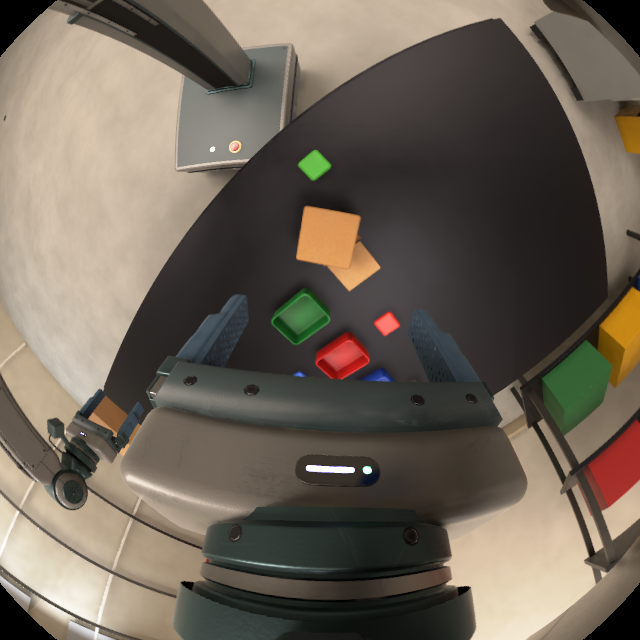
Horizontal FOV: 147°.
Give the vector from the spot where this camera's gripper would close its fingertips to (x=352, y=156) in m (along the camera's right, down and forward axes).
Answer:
(0.044, -0.251, 0.166)

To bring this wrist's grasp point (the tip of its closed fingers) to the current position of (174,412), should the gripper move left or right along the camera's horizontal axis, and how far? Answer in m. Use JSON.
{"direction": "left", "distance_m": 0.047}

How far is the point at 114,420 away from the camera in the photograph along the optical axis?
177.6cm

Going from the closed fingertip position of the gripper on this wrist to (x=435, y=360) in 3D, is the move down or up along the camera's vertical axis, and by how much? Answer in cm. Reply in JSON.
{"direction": "down", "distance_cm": 2.5}

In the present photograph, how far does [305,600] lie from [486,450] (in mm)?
57

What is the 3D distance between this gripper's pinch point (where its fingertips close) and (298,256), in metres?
0.210

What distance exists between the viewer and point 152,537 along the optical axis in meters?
1.848

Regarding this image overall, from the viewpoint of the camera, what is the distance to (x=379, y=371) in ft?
1.690

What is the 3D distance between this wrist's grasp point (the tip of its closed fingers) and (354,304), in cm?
29.9

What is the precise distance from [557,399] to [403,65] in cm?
154.2

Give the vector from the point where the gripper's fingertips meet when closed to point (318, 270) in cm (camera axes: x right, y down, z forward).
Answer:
(-0.9, -8.2, 26.4)

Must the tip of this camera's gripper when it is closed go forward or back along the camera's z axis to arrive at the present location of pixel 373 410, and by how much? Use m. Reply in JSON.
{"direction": "back", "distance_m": 0.097}

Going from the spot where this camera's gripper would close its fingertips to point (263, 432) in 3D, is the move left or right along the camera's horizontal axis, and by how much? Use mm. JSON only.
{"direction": "left", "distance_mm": 21}

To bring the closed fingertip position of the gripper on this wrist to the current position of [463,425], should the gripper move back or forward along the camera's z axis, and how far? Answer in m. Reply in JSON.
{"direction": "back", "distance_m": 0.102}

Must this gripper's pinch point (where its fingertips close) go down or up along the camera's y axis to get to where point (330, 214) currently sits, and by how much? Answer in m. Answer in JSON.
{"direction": "up", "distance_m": 0.141}

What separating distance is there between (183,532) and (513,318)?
4227 millimetres

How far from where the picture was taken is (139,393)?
0.642 meters

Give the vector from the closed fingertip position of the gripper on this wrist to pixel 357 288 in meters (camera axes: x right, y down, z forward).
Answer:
(0.060, -0.053, 0.277)

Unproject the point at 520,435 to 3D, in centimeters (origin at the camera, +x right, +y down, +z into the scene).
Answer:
(195.3, 112.5, 169.3)

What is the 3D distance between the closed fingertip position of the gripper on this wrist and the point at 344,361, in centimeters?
36.9
